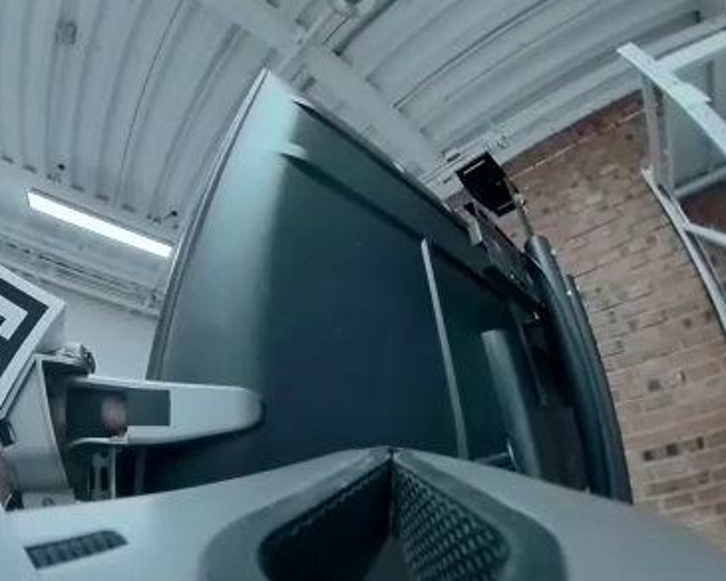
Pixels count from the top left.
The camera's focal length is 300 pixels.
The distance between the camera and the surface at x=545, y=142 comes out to one hundred thirty-five centimetres.
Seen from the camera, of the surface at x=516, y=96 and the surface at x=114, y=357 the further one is the surface at x=114, y=357.
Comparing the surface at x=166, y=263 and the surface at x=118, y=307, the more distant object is the surface at x=118, y=307.
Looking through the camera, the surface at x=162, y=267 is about two hundred sixty-seven centimetres away.
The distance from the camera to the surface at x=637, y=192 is ninety-four centimetres.
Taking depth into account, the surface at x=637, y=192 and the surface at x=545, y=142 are fifty-eight centimetres apart.
